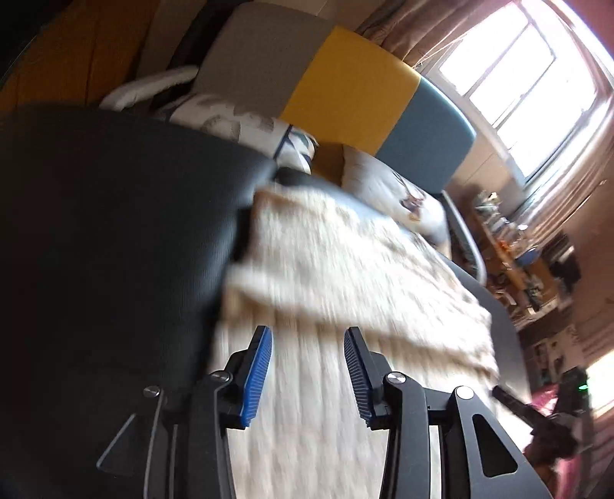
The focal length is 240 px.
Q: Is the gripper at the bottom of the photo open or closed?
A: It is open
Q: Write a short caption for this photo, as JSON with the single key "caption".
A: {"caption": "A robot gripper over a cream cloth on a black table, with a sofa and a bright window behind"}
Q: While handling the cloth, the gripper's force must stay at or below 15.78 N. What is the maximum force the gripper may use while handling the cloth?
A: 15.78 N
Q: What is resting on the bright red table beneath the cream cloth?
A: The table under the cream cloth is black, not red.
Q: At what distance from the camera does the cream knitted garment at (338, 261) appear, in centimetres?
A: 23 cm
